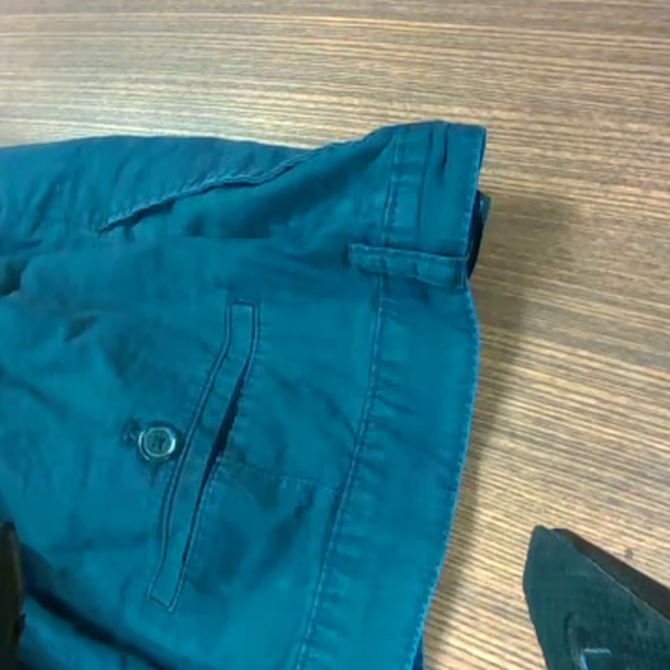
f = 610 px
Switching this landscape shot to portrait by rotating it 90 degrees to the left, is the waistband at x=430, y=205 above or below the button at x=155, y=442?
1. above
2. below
1
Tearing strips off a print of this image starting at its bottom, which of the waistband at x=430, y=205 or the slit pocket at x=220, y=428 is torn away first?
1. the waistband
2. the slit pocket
2
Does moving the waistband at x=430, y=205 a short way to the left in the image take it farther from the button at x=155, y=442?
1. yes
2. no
2
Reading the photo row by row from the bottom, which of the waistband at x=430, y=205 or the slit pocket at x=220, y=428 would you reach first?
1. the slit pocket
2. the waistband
1
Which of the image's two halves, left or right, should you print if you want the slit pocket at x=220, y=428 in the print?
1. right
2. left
2
